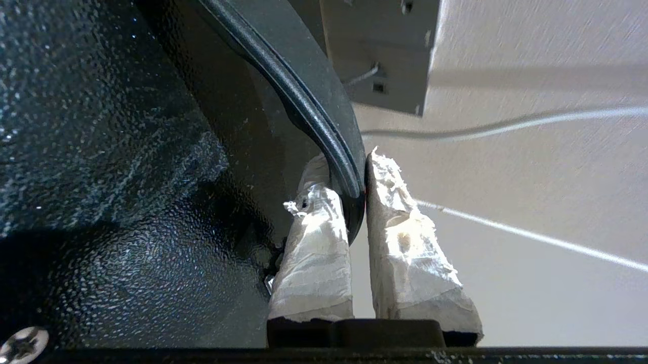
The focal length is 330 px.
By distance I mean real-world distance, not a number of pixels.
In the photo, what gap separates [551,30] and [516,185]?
0.643ft

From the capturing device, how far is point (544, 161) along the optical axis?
1.094 ft

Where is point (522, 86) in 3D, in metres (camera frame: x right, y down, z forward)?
(0.169, -0.082, 0.275)

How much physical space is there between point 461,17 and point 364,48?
0.283 feet

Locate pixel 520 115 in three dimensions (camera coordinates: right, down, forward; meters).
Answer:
(0.182, -0.063, 0.301)

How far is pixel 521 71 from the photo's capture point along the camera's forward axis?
264mm

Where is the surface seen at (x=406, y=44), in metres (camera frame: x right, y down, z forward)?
(0.070, -0.119, 0.279)

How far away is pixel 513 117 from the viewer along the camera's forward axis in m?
0.305

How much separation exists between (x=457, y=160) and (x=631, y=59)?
0.180m

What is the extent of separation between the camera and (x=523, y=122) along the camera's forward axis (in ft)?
1.004

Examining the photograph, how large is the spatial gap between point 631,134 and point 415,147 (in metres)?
0.193

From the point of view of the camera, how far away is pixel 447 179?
42.1 centimetres

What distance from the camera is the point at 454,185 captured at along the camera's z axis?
0.422m

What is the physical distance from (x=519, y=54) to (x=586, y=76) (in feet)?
0.177

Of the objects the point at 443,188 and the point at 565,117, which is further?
the point at 443,188

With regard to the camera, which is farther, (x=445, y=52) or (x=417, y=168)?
(x=417, y=168)

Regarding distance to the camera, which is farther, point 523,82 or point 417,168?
point 417,168

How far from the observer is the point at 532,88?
0.273 metres

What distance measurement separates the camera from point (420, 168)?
1.395 ft

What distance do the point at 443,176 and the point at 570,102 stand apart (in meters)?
0.169

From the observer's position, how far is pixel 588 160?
30.8 centimetres
